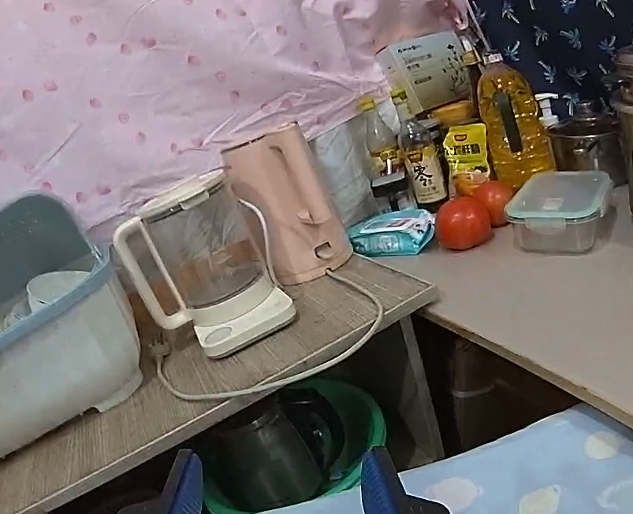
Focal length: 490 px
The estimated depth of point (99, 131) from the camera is 77.3 centimetres.
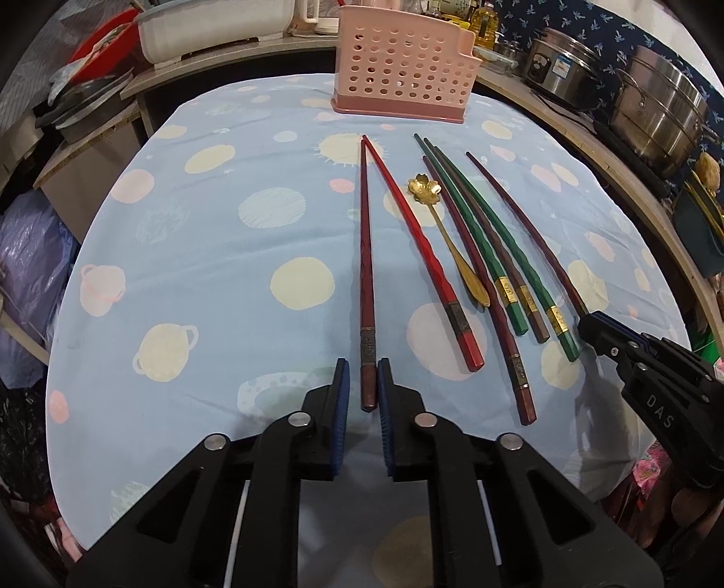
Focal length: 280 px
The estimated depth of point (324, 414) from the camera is 8.0 centimetres.
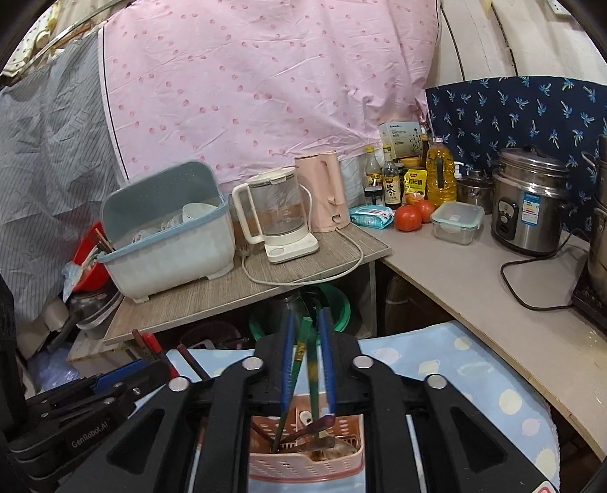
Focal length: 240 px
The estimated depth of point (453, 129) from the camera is 82.5 centimetres.
